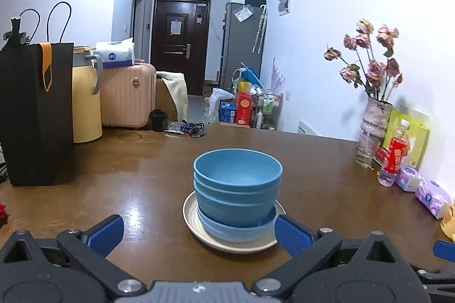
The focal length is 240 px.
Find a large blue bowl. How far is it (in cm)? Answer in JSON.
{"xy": [237, 215], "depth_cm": 35.9}
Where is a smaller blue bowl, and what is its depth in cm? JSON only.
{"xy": [228, 233], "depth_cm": 37.3}
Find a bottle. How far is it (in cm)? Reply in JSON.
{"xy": [399, 143], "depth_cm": 55.7}
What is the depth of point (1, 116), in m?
0.39
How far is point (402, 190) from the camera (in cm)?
60.0
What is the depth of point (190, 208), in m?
0.46
